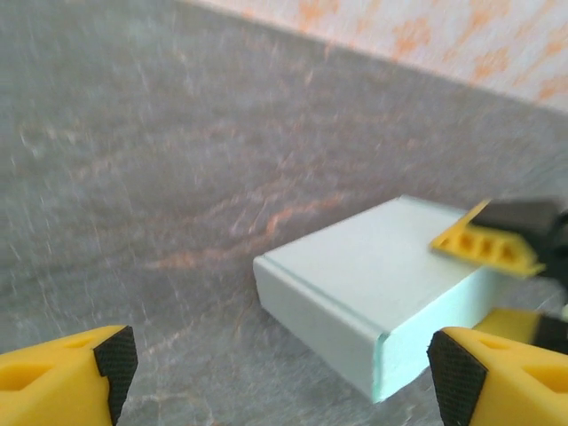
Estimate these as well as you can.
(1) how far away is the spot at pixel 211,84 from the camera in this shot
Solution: 334 mm
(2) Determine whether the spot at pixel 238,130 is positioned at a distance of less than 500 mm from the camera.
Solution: Yep
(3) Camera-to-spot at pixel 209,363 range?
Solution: 215 mm
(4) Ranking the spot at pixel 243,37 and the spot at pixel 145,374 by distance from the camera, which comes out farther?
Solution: The spot at pixel 243,37
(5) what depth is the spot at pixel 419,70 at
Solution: 498 mm
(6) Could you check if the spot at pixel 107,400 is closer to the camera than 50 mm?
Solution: Nope
